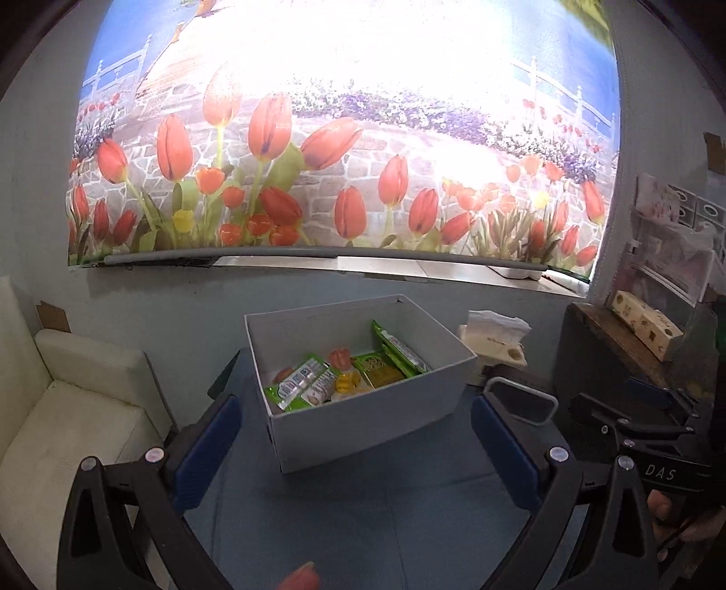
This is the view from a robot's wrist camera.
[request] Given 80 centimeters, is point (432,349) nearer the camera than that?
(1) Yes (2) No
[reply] 1
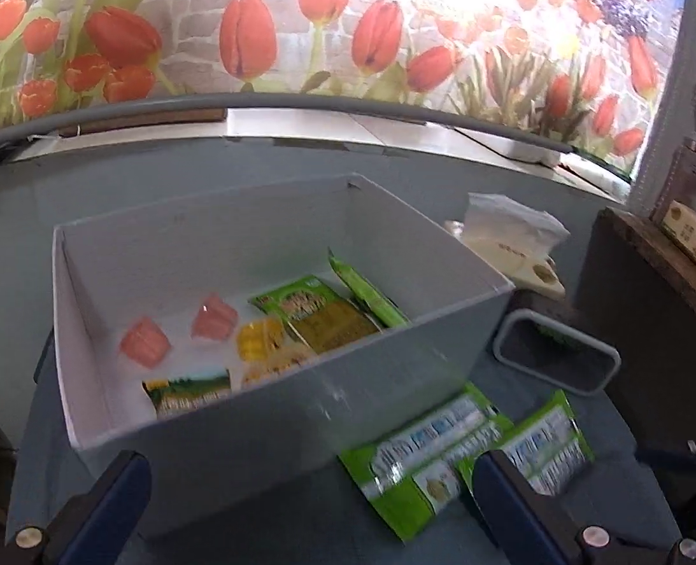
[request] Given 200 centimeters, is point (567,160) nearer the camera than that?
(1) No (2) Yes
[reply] 2
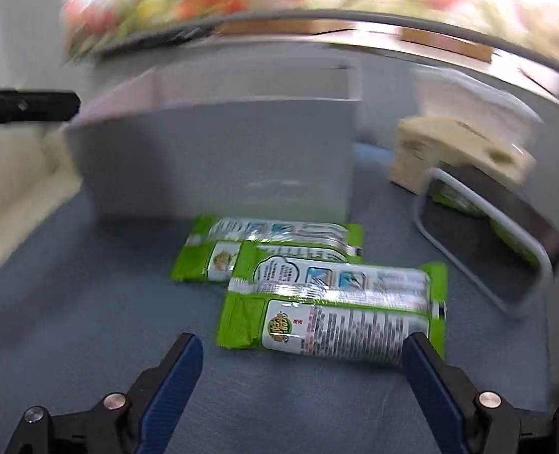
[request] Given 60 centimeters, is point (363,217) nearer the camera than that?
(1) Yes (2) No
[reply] 1
